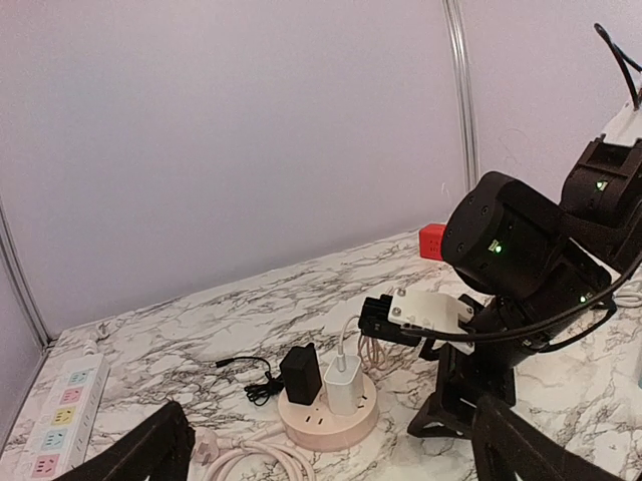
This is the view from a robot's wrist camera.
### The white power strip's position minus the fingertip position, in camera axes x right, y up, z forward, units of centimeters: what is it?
-30.6, -16.4, 16.5

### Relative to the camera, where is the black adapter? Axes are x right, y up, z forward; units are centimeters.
-2.6, -10.8, 29.8

